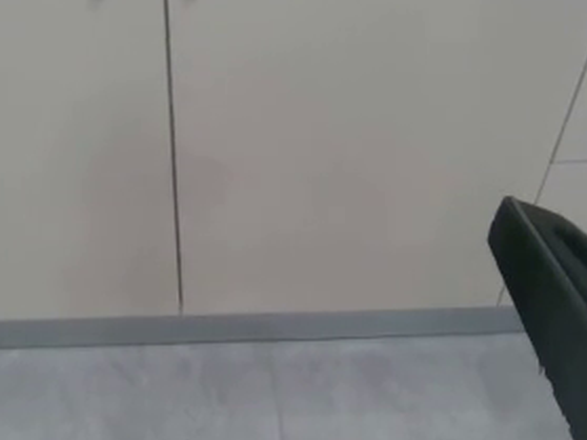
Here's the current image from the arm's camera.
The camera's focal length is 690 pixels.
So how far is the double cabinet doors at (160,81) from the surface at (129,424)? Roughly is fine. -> Approximately 47 centimetres
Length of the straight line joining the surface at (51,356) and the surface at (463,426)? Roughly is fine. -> Approximately 58 centimetres
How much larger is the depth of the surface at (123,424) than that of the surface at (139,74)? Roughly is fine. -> Approximately 22 centimetres
